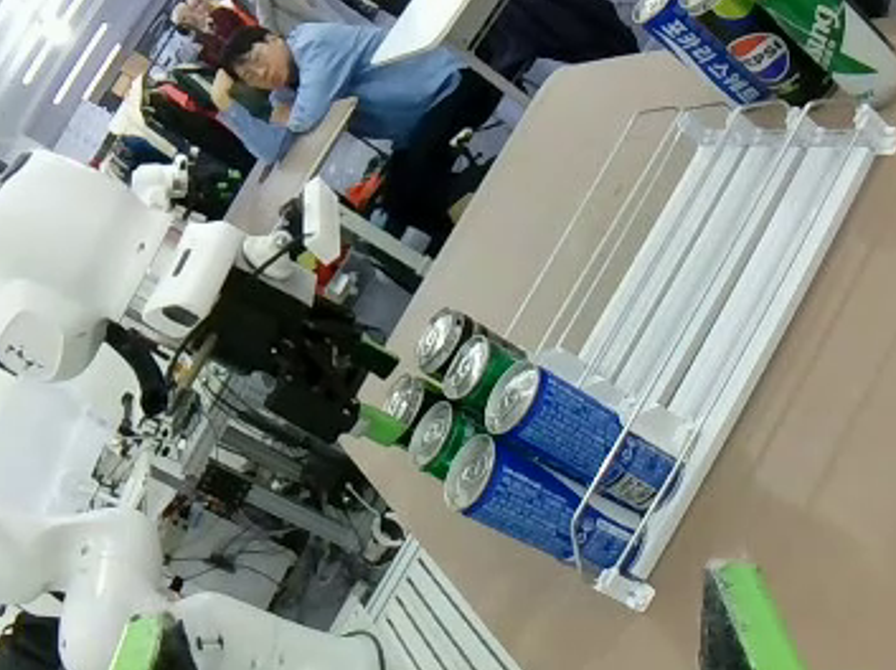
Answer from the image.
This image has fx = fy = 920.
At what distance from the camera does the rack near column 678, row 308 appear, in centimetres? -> about 72.1 centimetres
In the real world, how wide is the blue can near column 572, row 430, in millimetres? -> about 50 millimetres
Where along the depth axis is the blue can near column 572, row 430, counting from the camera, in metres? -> about 0.572 metres
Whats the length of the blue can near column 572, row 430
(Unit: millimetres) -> about 137 millimetres
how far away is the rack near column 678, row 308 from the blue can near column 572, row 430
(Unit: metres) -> about 0.196 metres
